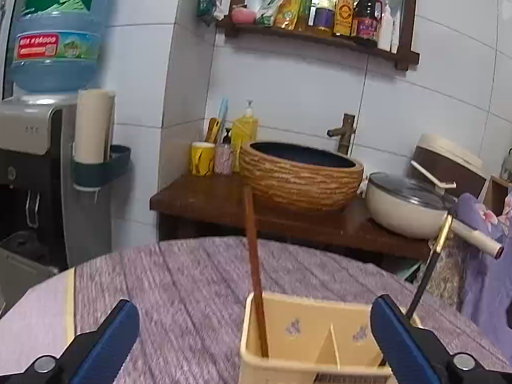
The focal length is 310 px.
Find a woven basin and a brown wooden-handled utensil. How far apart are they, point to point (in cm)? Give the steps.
Woven basin: at (301, 176), depth ≈ 75.6 cm
Brown wooden-handled utensil: at (256, 264), depth ≈ 21.8 cm
Gap in the image plane ≈ 17.3 cm
Depth gap = 75.6 − 21.8 = 53.8 cm
Distance = √(gap in the image plane² + depth gap²) = √(17.3² + 53.8²) = 56.5 cm
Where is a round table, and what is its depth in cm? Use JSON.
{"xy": [173, 329], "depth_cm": 37.0}
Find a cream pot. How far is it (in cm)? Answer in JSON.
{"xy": [408, 204], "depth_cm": 71.2}
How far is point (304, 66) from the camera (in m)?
1.038
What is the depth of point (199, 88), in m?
1.015
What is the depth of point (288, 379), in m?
0.170
